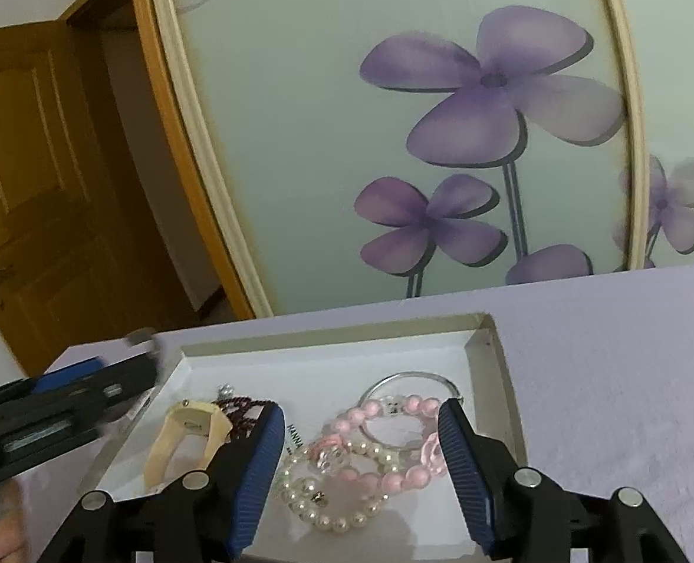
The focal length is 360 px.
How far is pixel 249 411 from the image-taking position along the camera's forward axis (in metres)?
0.263

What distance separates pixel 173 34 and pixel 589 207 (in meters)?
0.866

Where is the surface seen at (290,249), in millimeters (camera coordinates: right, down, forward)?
(-114, -65, 731)

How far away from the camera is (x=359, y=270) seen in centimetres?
72.7

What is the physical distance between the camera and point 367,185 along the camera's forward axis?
64.2cm

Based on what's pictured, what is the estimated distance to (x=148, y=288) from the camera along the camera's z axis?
1622 millimetres

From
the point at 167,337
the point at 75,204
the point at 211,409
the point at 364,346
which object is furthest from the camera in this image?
the point at 75,204

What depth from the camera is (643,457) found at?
5.33 inches

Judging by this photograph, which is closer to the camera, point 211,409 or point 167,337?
point 211,409

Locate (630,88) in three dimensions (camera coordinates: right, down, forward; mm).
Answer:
(497, -368, 433)

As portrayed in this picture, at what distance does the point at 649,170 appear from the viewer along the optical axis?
0.523m

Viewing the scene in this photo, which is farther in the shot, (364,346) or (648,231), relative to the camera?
(648,231)

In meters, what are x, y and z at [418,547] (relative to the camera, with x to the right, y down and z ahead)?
(0.034, 0.130, 0.141)

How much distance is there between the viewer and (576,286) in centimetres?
30.1

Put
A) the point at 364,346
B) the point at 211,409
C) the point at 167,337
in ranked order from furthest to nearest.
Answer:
1. the point at 167,337
2. the point at 364,346
3. the point at 211,409

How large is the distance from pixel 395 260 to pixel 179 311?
5.025 ft

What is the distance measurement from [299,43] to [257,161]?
0.239 metres

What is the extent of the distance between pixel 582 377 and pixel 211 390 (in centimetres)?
30.1

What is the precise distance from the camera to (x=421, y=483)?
17.4 centimetres

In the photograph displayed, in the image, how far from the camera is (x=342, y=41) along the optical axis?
0.523m

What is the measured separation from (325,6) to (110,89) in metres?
1.605

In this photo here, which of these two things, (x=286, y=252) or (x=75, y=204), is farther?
(x=75, y=204)

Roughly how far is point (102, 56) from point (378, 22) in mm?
1760
